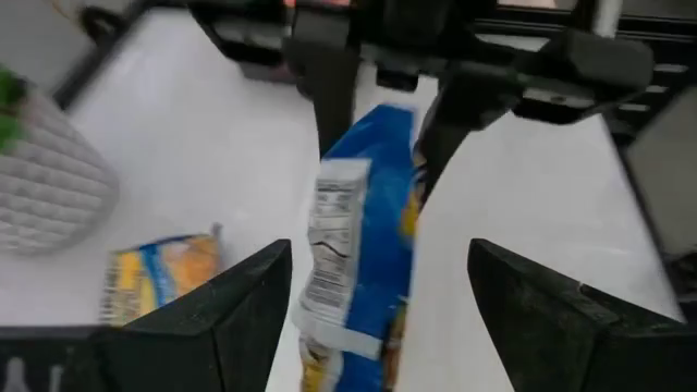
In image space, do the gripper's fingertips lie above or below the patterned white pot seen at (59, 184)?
below
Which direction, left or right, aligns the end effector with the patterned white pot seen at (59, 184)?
left
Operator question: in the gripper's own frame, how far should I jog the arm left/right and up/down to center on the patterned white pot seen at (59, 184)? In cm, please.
left 27.6, down 4.0
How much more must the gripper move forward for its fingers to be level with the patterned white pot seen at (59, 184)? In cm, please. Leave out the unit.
20.4
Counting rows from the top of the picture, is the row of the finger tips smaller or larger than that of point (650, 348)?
smaller
